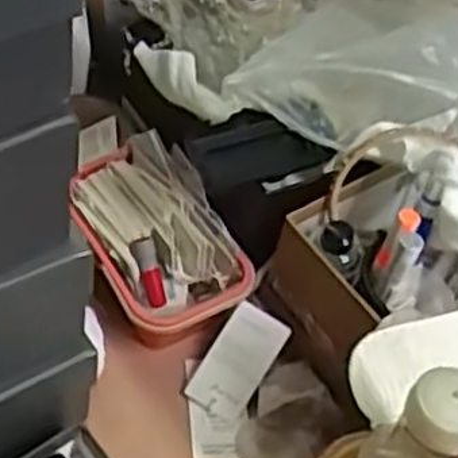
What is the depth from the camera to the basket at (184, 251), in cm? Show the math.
Edge pixels: (102, 155), (206, 326)
Physical size across the line of sight ≈ 15.2 cm
Size in the image = √((206 - 102)² + (326 - 155)²) = 200 px
Focal length ≈ 870 px
Distance from the camera = focal length × physical size / size in the image = 870 × 15.2 / 200 = 66.1 cm
